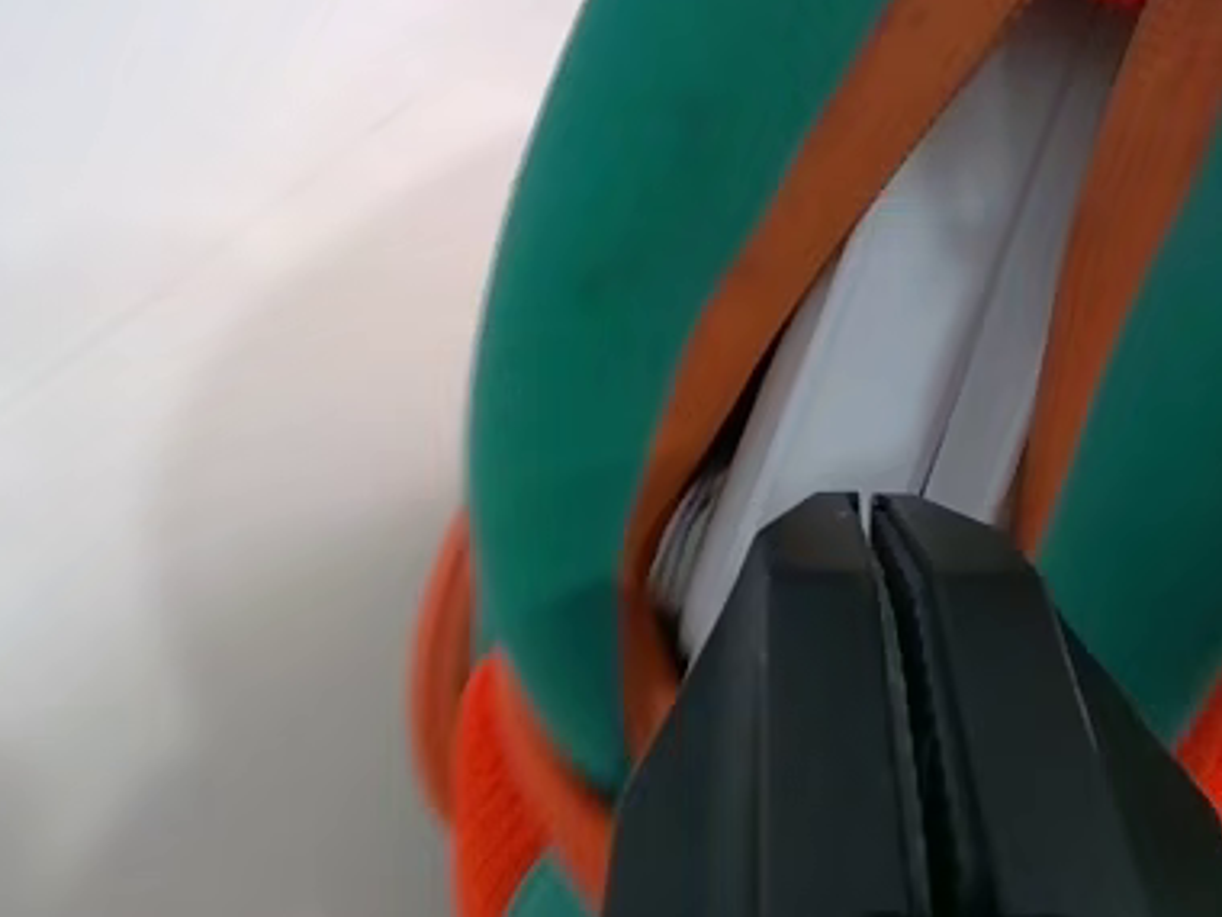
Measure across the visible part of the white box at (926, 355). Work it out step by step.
Physical span ≈ 2.1 cm
Endpoints: (814, 289), (1027, 415)
Apparent span = sqrt((1027 - 814)^2 + (415 - 289)^2) = 247 px
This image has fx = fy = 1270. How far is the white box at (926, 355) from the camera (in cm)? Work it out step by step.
Distance from the camera = focal length * physical span / apparent span = 1270 * 2.1 / 247 = 10.8 cm
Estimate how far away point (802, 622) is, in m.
0.07
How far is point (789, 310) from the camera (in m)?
0.10
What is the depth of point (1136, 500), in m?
0.10
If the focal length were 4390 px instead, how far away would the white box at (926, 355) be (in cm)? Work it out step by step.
Distance from the camera = focal length * physical span / apparent span = 4390 * 2.1 / 247 = 37.3 cm
